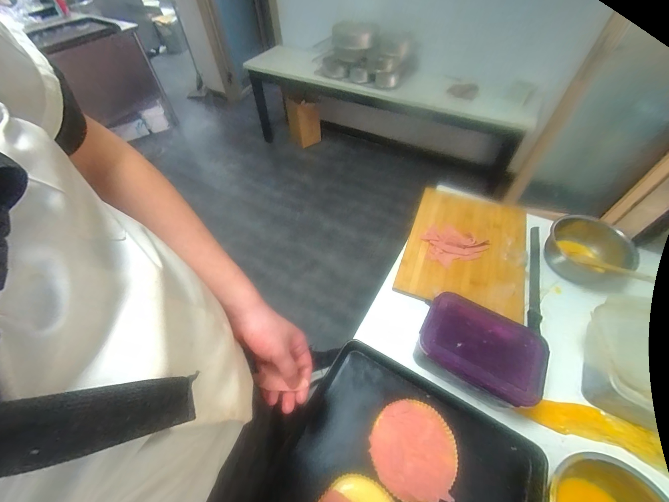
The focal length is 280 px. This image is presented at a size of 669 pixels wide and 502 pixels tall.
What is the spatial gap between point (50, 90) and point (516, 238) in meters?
0.93

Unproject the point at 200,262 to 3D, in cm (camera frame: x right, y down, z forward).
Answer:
(-17.3, 1.5, 36.2)

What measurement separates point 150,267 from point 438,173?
2240mm

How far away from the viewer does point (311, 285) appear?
5.720 ft

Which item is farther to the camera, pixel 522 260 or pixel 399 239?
pixel 399 239

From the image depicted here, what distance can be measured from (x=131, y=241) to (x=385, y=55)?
161.5 centimetres

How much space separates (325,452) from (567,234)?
806mm

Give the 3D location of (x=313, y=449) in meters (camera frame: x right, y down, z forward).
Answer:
(-0.038, 0.363, 0.516)

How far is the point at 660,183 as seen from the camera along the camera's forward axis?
5.202ft

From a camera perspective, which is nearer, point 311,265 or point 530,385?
point 530,385

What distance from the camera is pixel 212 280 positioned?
36.9 cm

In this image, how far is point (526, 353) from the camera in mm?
508

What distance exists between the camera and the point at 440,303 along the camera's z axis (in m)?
0.57

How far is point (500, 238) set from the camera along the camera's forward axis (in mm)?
792

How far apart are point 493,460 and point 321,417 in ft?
1.04

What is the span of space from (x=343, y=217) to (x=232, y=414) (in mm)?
1877

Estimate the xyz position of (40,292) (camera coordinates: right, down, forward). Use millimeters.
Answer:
(-169, 24, 162)

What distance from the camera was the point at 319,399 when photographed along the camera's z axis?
0.57 metres

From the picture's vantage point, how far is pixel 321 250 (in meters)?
1.92

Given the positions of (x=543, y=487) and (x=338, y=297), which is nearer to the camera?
(x=543, y=487)

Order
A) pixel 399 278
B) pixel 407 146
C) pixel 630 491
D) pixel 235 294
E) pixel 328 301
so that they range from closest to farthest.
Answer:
pixel 235 294
pixel 630 491
pixel 399 278
pixel 328 301
pixel 407 146

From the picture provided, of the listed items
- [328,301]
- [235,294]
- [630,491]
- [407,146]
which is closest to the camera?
[235,294]

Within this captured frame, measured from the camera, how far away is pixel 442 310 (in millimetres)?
562
